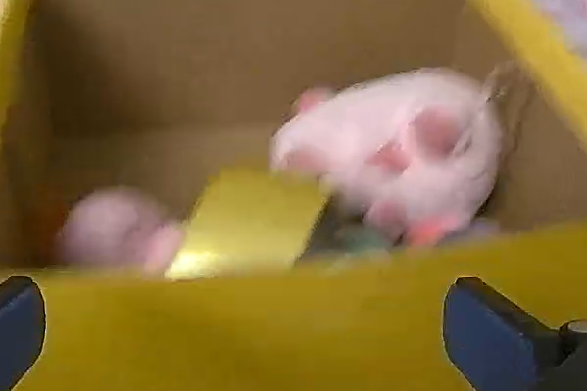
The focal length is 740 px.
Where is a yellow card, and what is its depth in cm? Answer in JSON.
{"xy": [249, 233], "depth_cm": 26.0}
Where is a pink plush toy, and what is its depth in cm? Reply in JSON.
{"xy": [394, 137], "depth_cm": 33.5}
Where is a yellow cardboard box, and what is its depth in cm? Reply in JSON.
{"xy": [306, 344], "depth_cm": 21.9}
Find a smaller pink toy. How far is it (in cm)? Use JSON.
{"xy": [119, 225], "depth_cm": 29.3}
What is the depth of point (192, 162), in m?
0.416
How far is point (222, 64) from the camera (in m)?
0.413
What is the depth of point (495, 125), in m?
0.342
